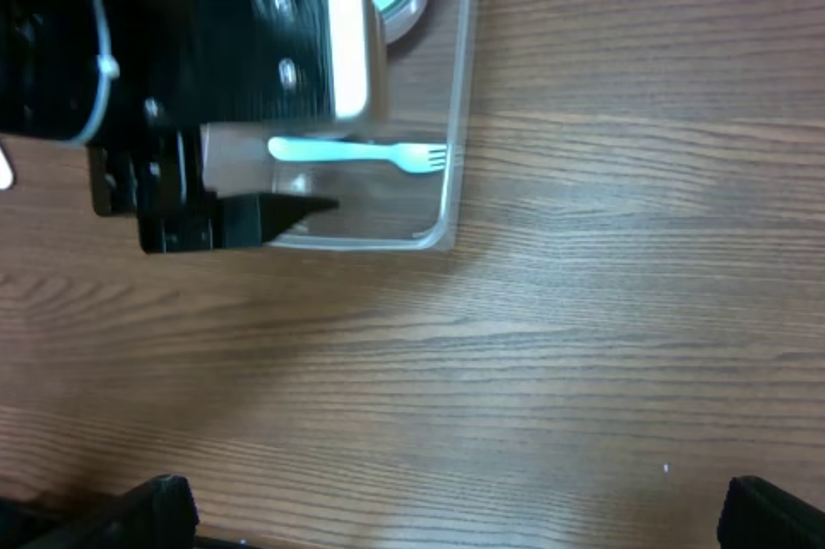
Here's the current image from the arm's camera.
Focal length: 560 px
(1) Is the container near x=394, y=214 within 3 centimeters of the gripper's line of approach? Return a boolean.
Solution: False
(2) Is the white fork near x=416, y=156 within 1 centimeter of the gripper's line of approach? Return a boolean.
Solution: False
(3) What's the depth of the container in this frame? Answer in a sentence.
Solution: The depth of the container is 44.5 centimeters.
(4) How far must the end effector move forward until its tips are level with the white fork near x=416, y=156? Answer in a sentence.
Solution: Only counting the approach direction, the white fork near x=416, y=156 is forward of the fingertip plane by 36.5 centimeters.
